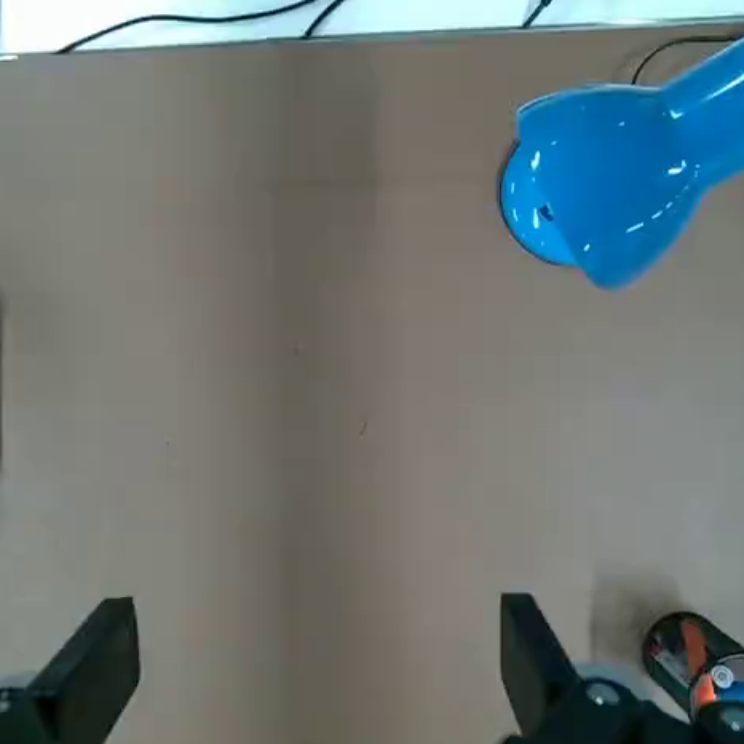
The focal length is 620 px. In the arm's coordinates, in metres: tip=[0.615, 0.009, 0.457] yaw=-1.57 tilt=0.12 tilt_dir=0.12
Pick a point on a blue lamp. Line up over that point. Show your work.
Blue lamp: pixel (613, 163)
Where the gripper would land: (358, 438)
Offset right in the image ≈ 0.125 m
Offset up in the image ≈ 0.155 m
Image right, in the arm's axes = (cos(yaw), sin(yaw)) = (cos(-1.57), sin(-1.57)) = (0.001, -1.000)
Image up, in the arm's axes = (-sin(yaw), cos(yaw)) = (1.000, 0.001)
Move = offset right · image right + offset up · image up = 0.125 · (0.001, -1.000) + 0.155 · (1.000, 0.001) = (0.155, -0.125) m
Goal = tip + move = (0.615, 0.009) + (0.155, -0.125) = (0.770, -0.116) m
Length of the move = √(0.155² + (-0.125)²) = 0.199 m
Lined up before moving (within 0.02 m)? 0.199 ≥ 0.02, so no
